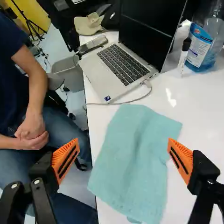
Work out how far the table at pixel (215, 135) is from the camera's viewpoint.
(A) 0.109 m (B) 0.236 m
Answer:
B
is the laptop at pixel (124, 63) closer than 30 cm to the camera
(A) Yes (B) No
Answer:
B
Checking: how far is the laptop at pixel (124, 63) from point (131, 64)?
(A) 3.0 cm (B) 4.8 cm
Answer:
A
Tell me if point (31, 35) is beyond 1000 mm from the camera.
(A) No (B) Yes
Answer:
B
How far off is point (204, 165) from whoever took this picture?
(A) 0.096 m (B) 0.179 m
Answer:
A
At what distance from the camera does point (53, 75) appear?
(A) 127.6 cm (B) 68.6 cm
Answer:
B
